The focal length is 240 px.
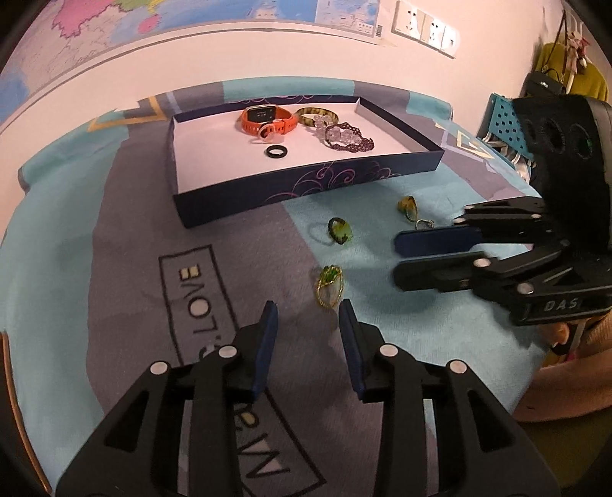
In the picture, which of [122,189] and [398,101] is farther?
[398,101]

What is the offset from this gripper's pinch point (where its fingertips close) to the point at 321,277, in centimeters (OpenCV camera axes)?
(0.9, -1.6, 1.5)

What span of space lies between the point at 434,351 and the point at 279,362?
9.6 cm

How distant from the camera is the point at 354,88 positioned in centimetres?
38.9

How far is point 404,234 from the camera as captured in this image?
0.141 meters

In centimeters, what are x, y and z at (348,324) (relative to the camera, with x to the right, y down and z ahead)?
(1.8, 3.4, 9.9)

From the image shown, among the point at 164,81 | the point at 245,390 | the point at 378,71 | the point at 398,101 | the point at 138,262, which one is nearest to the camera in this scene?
the point at 245,390

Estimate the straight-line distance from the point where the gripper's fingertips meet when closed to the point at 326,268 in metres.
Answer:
0.031

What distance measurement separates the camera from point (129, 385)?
84 mm

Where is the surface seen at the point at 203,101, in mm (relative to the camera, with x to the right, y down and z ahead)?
(-165, -233, 296)

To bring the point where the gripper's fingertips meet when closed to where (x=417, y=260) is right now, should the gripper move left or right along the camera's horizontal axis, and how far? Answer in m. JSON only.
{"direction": "right", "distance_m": 0.058}

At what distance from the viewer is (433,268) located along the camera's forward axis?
10.7 cm

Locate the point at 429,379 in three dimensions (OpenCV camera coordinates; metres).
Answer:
(0.041, 0.045, 0.063)

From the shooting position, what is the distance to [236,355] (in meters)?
0.073

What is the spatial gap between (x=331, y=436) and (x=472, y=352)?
11.0 centimetres

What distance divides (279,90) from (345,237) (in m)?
0.323

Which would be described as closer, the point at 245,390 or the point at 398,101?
the point at 245,390

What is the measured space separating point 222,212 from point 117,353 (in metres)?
0.124

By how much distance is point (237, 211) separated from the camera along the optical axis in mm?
173

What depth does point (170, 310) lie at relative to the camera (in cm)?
11.9

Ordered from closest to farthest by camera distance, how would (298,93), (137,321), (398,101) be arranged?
1. (137,321)
2. (298,93)
3. (398,101)

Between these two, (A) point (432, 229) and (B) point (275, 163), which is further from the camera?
(B) point (275, 163)

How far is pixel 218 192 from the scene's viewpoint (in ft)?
0.492

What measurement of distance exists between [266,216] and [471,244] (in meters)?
0.147

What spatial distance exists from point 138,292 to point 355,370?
13.5 cm

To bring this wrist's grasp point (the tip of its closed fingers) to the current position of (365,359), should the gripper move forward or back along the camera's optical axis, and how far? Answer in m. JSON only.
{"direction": "back", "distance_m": 0.055}

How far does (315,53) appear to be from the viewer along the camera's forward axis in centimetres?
32.1
